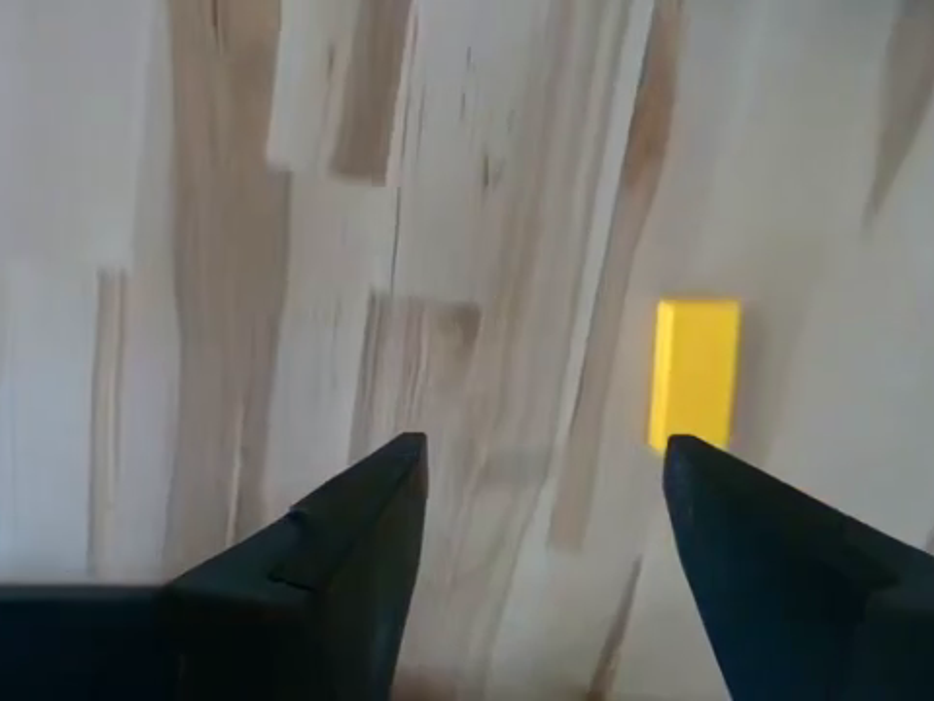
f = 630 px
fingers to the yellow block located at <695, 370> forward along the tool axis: 0.133 m
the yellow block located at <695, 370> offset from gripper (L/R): right by 0.066 m
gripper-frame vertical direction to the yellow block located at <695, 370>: down
